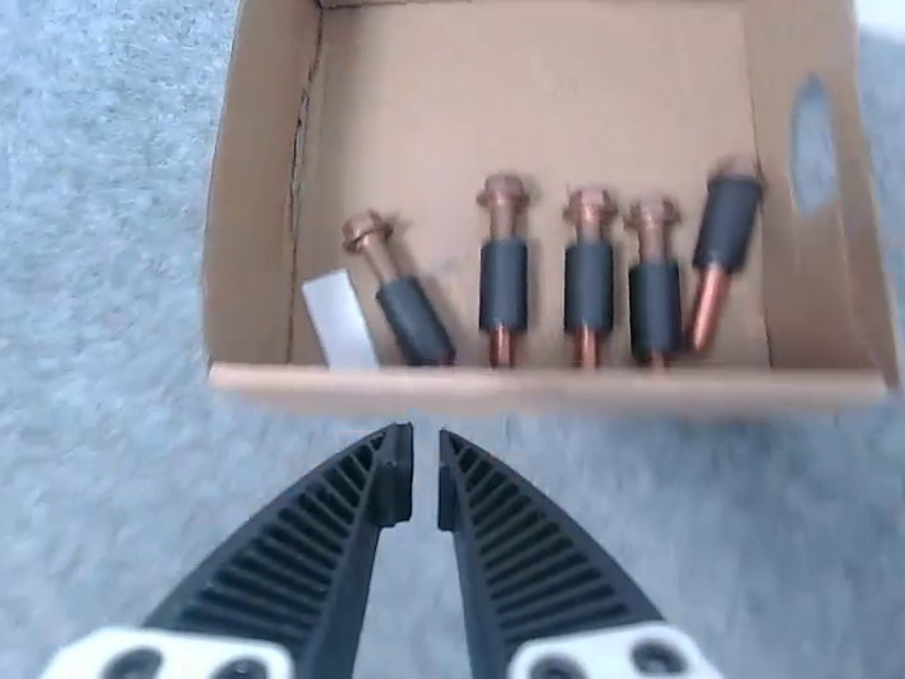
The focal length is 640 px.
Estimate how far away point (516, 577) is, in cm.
9.1
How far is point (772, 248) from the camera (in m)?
0.238
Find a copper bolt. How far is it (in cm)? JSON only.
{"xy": [365, 232], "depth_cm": 24.2}
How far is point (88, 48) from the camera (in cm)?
28.0
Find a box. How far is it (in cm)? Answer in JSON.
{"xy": [362, 105], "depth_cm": 26.7}
